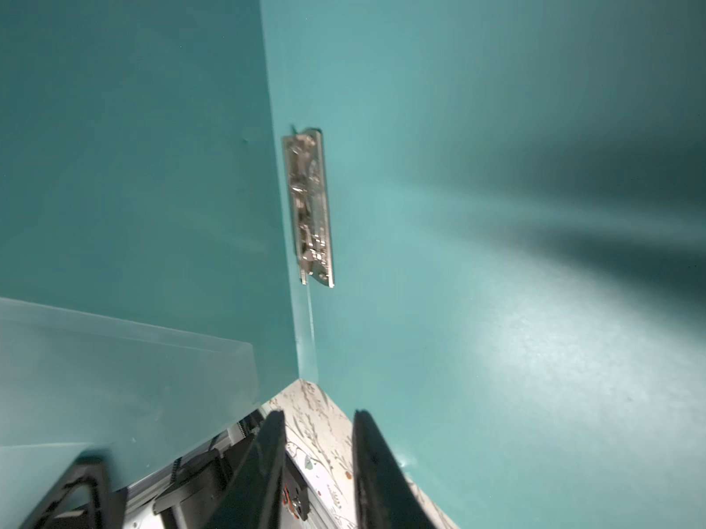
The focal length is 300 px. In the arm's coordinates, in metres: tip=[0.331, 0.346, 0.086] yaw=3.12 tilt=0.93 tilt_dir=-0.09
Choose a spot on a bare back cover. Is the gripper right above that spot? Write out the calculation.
Bare back cover: pixel (507, 321)
Going straight down, the gripper lands at: (439, 338)
Error right in the picture ≈ 0.023 m
Error up in the picture ≈ 0.019 m
Picture right, in the arm's axes = (cos(yaw), sin(yaw)) = (cos(3.12), sin(3.12)) = (-1.000, 0.022)
Picture up, in the arm's axes = (-sin(yaw), cos(yaw)) = (-0.022, -1.000)
Move = error right × picture right + error up × picture up = 0.023 × (-1.000, 0.022) + 0.019 × (-0.022, -1.000) = (-0.023, -0.018) m
Target = tip + move = (0.331, 0.346) + (-0.023, -0.018) = (0.308, 0.328) m
Distance to move = √((-0.023)² + (-0.018)²) = 0.029 m
Lined up (within 0.02 m)? 0.029 ≥ 0.02, so no
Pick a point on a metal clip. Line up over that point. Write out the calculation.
Metal clip: pixel (309, 210)
Going straight down, the gripper lands at: (439, 338)
Error right in the picture ≈ -0.090 m
Error up in the picture ≈ 0.036 m
Picture right, in the arm's axes = (cos(yaw), sin(yaw)) = (cos(3.12), sin(3.12)) = (-1.000, 0.022)
Picture up, in the arm's axes = (-sin(yaw), cos(yaw)) = (-0.022, -1.000)
Move = error right × picture right + error up × picture up = -0.090 × (-1.000, 0.022) + 0.036 × (-0.022, -1.000) = (0.089, -0.038) m
Target = tip + move = (0.331, 0.346) + (0.089, -0.038) = (0.420, 0.308) m
Distance to move = √(0.089² + (-0.038)²) = 0.097 m
Lined up before the move (within 0.02 m)? 0.097 ≥ 0.02, so no
